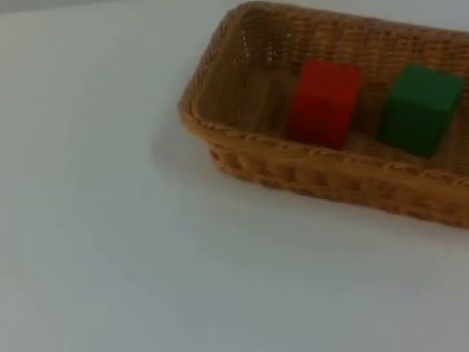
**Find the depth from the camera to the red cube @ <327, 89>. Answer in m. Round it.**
0.52 m

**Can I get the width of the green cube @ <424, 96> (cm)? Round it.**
5 cm

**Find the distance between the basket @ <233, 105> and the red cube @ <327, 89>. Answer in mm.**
90 mm

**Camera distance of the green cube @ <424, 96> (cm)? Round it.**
51 cm

